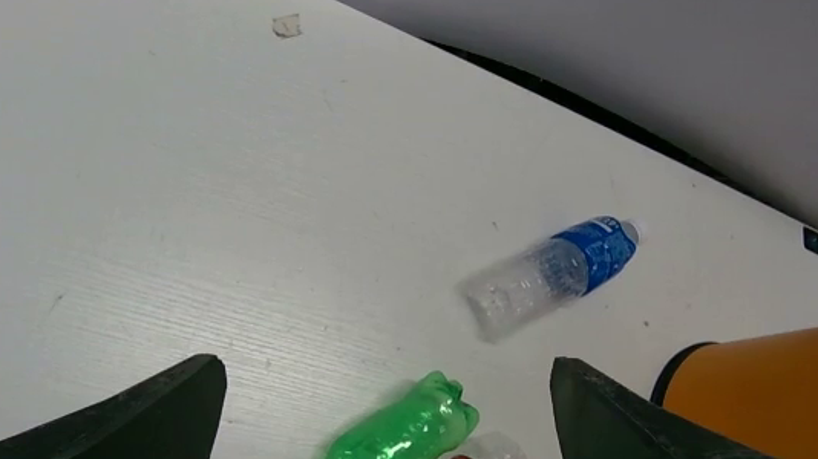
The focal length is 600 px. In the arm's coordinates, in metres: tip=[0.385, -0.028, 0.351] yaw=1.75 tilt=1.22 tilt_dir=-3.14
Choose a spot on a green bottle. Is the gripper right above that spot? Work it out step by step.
Green bottle: pixel (385, 450)
Spot straight below the gripper: (200, 443)
Error right in the image ≈ 0.128 m
Error up in the image ≈ -0.003 m
Image right, in the arm's axes = (cos(yaw), sin(yaw)) = (cos(1.75), sin(1.75)) = (-0.178, 0.984)
Image up, in the arm's axes = (-sin(yaw), cos(yaw)) = (-0.984, -0.178)
Move = error right × image right + error up × image up = 0.128 × (-0.178, 0.984) + (-0.003) × (-0.984, -0.178) = (-0.020, 0.126) m
Target = tip + move = (0.385, -0.028) + (-0.020, 0.126) = (0.365, 0.098) m
Length of the move = √((-0.020)² + 0.126²) = 0.128 m
Lined up (within 0.02 m)? 0.128 ≥ 0.02, so no
